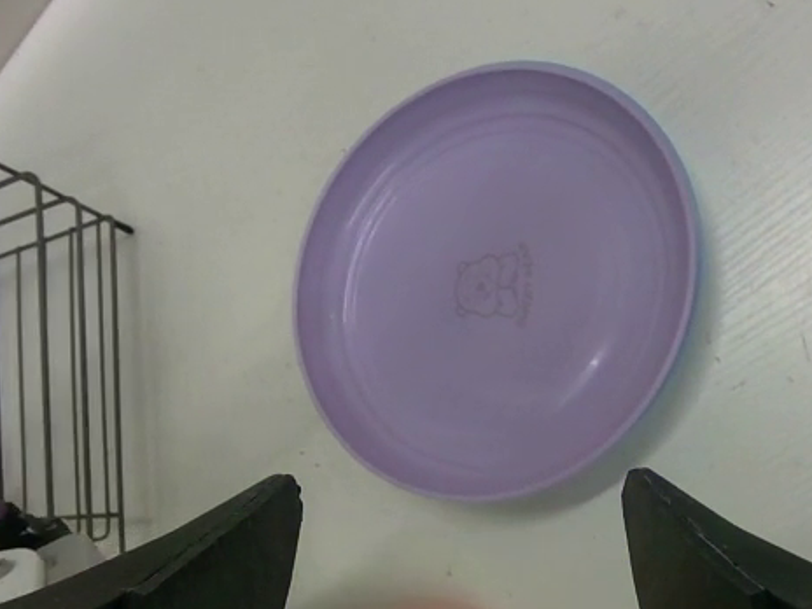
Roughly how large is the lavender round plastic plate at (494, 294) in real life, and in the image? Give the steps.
Actual size ≈ 19.7 cm
Edge pixels: (457, 497), (536, 65)
Size in the image = √((536 - 457)² + (497 - 65)²) = 439 px
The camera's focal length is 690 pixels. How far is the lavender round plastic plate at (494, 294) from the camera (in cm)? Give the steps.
Depth = focal length × actual size / size in the image = 690 × 19.7 / 439 = 31.0 cm
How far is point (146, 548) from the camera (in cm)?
10.2
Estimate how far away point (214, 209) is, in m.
0.426
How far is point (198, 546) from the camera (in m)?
0.101
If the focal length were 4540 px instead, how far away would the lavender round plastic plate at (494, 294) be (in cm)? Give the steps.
Depth = focal length × actual size / size in the image = 4540 × 19.7 / 439 = 203.7 cm
